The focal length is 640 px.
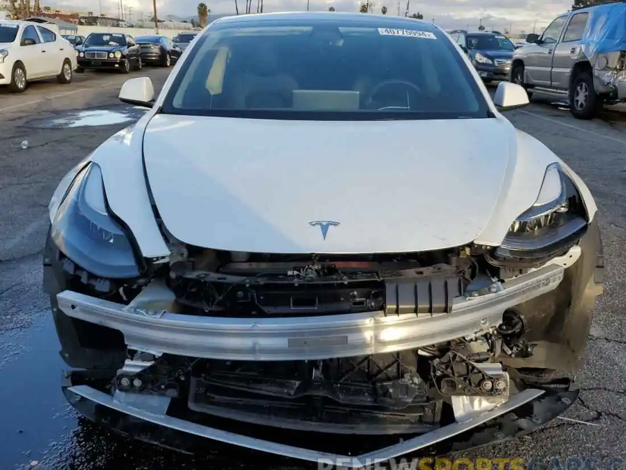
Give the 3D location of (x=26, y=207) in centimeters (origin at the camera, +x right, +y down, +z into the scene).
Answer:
(-261, -25, 586)

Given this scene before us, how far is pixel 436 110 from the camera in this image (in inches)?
130

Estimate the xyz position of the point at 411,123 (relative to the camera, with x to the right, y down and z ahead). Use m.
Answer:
(0.48, -0.54, 3.06)

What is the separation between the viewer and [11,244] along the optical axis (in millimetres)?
4852

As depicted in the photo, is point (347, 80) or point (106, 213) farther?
point (347, 80)

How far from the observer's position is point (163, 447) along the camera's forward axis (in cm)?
220

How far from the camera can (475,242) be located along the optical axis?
2.20 meters

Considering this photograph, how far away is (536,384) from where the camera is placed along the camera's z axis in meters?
2.42

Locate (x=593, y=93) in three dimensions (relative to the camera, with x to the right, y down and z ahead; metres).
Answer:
(5.03, -2.53, 11.26)

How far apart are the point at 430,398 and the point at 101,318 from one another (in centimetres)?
116

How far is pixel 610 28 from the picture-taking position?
10.6 meters

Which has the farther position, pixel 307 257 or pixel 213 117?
pixel 213 117

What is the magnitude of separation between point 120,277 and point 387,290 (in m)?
0.91

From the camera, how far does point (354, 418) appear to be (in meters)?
2.20

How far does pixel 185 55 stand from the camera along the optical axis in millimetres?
3741

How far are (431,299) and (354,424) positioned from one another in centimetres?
51

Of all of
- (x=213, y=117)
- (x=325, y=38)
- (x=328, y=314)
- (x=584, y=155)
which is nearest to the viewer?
(x=328, y=314)

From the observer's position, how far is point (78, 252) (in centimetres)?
230

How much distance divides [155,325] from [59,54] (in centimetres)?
1773

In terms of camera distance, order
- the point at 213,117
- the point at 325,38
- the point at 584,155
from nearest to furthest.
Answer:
1. the point at 213,117
2. the point at 325,38
3. the point at 584,155

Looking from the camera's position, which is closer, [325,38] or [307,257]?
[307,257]

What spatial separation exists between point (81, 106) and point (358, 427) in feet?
41.8

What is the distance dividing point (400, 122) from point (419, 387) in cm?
139
